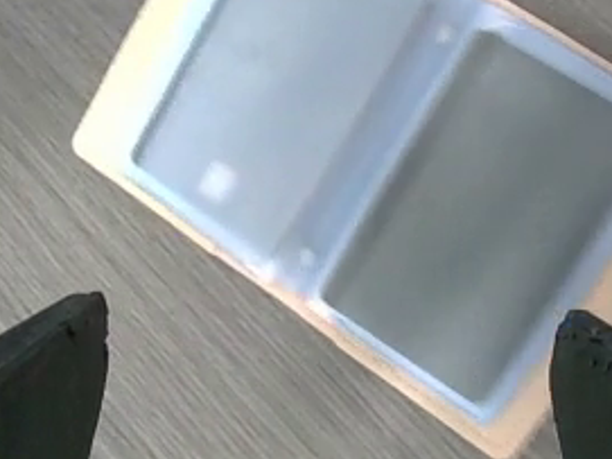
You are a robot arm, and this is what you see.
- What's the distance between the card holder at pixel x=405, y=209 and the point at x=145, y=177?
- 80 mm.
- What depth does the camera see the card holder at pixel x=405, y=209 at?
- 243 mm.
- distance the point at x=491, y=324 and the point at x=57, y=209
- 139 mm.
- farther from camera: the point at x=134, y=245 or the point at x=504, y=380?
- The point at x=134, y=245.
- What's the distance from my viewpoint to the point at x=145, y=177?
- 268 mm.
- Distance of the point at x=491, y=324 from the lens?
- 237 mm.
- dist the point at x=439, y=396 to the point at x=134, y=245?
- 102 mm.
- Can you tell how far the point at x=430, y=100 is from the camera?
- 238 mm.
